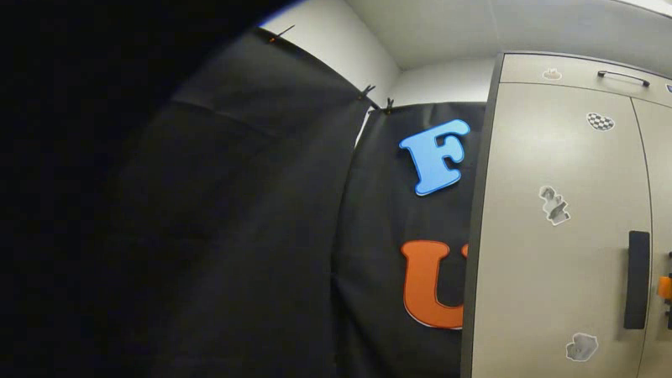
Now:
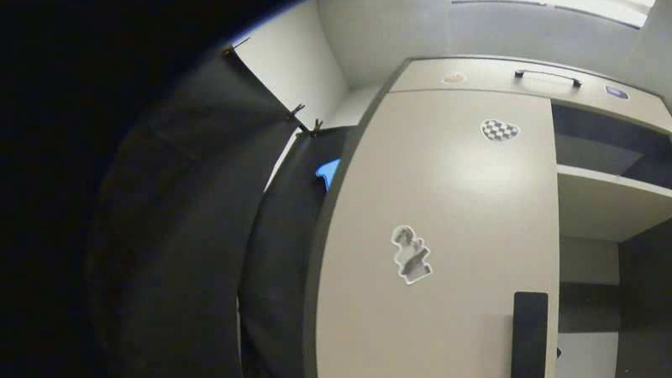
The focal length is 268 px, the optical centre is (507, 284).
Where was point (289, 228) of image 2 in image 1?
[379, 196]
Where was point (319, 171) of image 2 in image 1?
[402, 144]
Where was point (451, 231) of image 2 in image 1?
[581, 193]
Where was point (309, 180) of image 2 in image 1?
[392, 152]
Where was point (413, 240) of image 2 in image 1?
[555, 196]
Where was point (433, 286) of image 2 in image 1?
[570, 227]
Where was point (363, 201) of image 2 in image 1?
[510, 168]
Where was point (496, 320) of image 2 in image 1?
[616, 252]
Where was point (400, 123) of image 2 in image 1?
[523, 110]
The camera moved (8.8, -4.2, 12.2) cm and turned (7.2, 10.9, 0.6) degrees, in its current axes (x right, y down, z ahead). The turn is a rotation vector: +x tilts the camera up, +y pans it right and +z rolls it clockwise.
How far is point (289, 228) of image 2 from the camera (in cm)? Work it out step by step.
Match in image 1: (379, 196)
Lens distortion: too large to triangulate
Depth by eye ≈ 60.7 cm
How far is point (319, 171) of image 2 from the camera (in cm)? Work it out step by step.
Match in image 1: (402, 144)
Lens distortion: too large to triangulate
Depth by eye ≈ 65.4 cm
